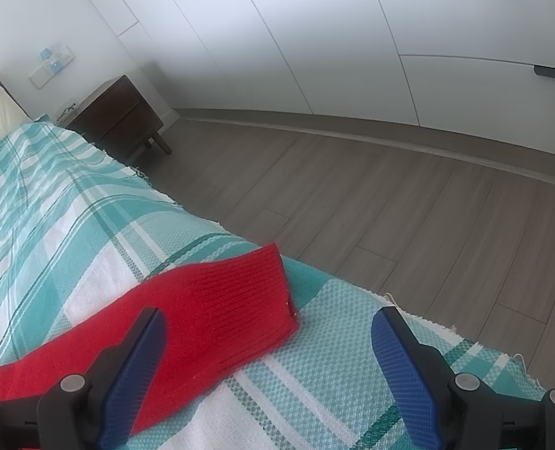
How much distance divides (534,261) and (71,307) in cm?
77.3

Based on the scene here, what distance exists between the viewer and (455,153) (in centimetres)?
82.2

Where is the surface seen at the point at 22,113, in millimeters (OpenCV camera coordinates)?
(-1207, -528, 1274)

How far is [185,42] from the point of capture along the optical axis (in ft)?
4.064

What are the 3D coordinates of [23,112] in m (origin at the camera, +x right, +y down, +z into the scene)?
(-1.215, -0.542, 1.285)

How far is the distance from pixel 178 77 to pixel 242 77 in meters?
0.510

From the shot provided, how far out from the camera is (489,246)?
0.648 metres

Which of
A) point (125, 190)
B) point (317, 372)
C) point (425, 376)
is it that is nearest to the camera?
point (425, 376)

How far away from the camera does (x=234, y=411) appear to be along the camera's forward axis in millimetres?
154

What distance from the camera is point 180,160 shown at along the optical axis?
61.67 inches

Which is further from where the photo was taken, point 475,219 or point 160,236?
point 475,219

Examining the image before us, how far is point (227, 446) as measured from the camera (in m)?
0.142

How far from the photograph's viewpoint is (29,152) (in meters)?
1.005

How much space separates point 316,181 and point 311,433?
3.069 feet

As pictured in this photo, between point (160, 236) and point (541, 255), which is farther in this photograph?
point (541, 255)

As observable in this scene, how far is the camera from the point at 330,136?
45.10 inches

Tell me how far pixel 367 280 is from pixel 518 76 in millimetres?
550

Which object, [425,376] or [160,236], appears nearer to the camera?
[425,376]

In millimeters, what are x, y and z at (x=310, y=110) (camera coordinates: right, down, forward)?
(110, -382, 1119)

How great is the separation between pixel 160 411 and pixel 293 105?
1.122m

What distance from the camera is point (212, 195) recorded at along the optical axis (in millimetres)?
1255

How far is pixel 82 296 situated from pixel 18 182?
0.894m

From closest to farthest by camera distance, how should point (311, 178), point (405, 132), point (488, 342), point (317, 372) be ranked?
point (317, 372)
point (488, 342)
point (405, 132)
point (311, 178)
